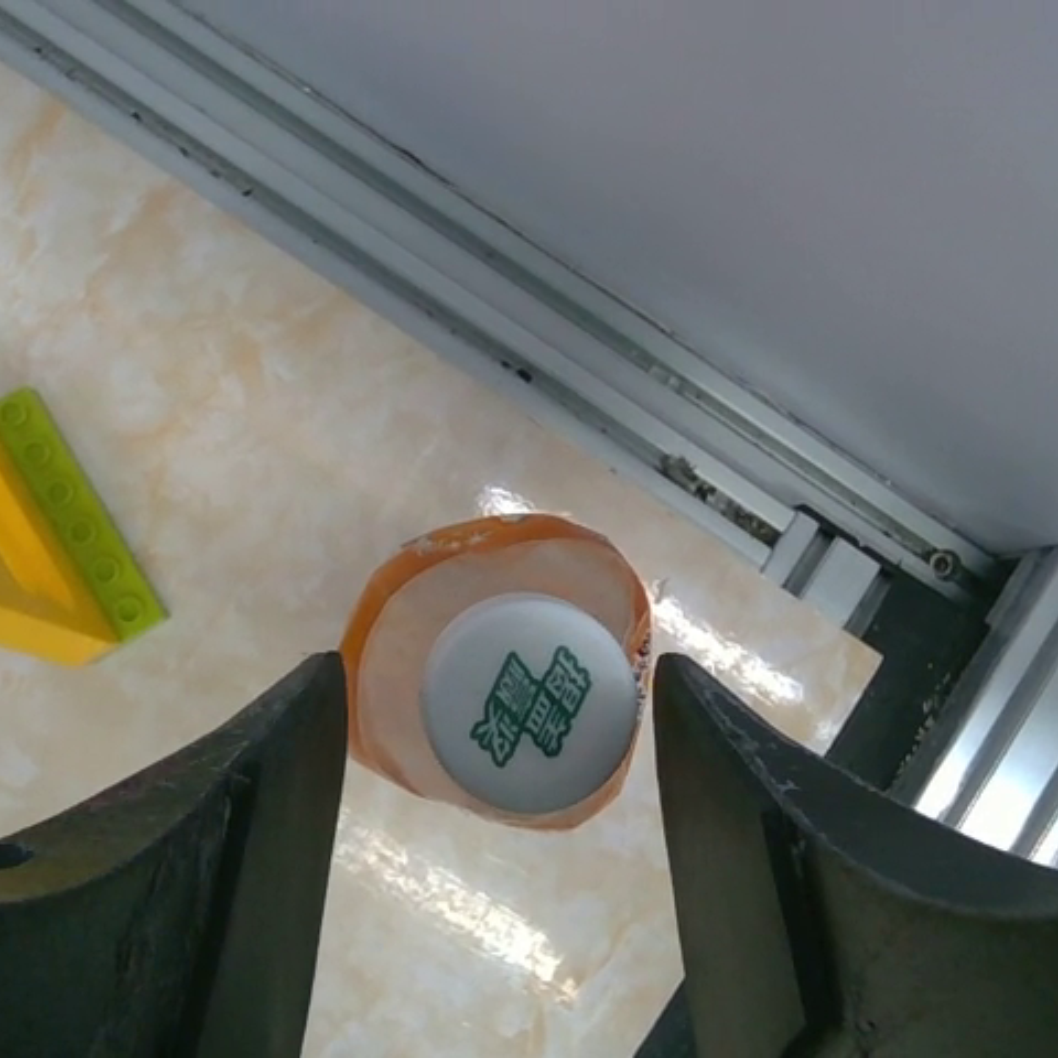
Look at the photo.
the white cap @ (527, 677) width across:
0.03 m
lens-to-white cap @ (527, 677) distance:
0.13 m
